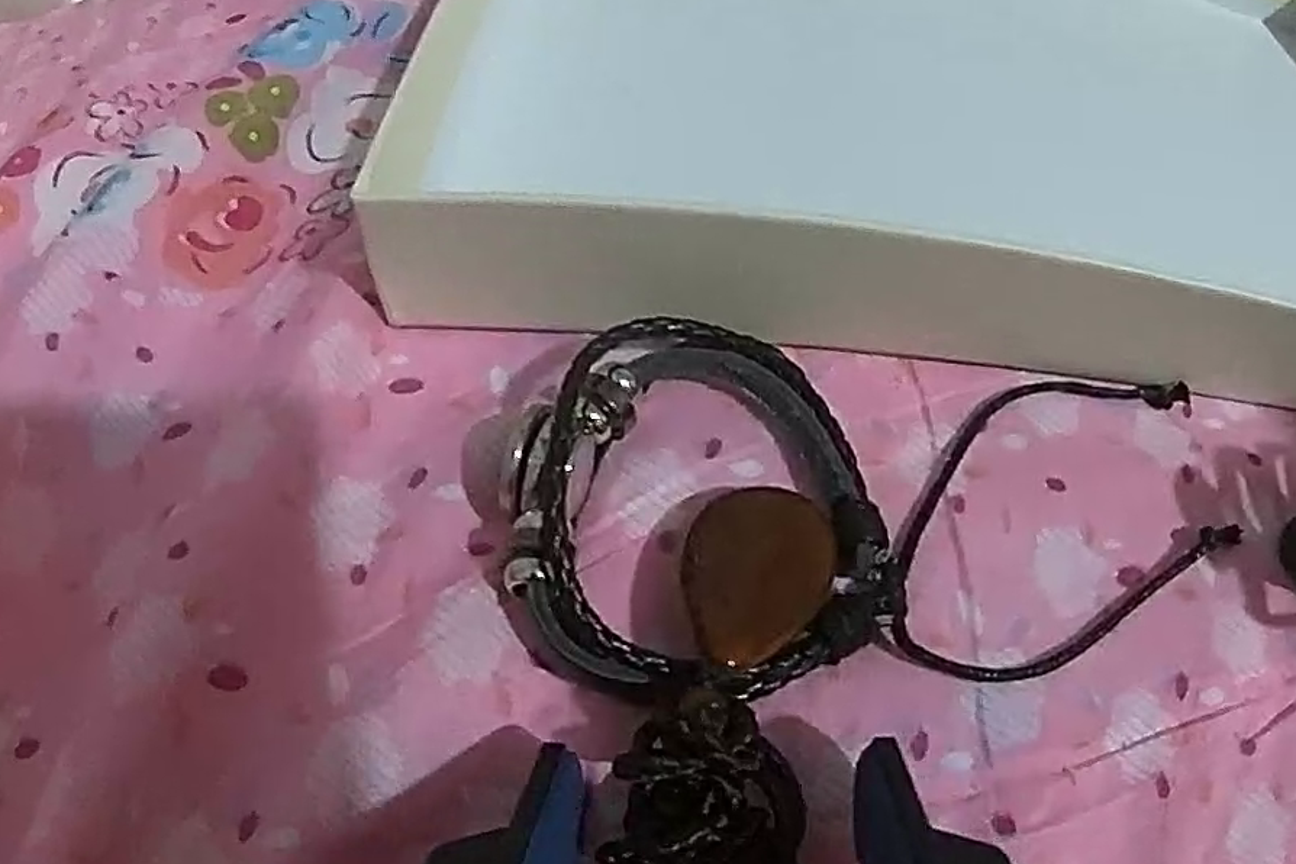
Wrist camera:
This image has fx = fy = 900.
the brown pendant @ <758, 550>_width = 2.4 centimeters
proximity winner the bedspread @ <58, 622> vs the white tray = the bedspread
